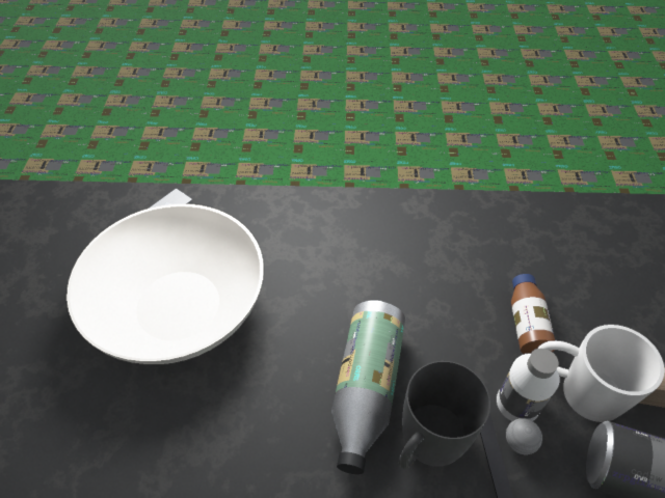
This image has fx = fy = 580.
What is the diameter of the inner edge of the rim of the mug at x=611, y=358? 0.080 m.
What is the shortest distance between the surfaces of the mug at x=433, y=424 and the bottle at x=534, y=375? 0.045 m.
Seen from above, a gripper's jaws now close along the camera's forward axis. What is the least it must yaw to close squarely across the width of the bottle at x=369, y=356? 78 deg.
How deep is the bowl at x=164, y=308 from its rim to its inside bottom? 0.071 m.
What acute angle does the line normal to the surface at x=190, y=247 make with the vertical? 39 deg.
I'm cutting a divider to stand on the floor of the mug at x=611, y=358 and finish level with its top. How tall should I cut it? 0.090 m.
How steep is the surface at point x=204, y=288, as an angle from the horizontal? 0 deg.
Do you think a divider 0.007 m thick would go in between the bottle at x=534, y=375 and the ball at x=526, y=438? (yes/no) No.
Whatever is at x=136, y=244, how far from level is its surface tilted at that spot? 48 deg.
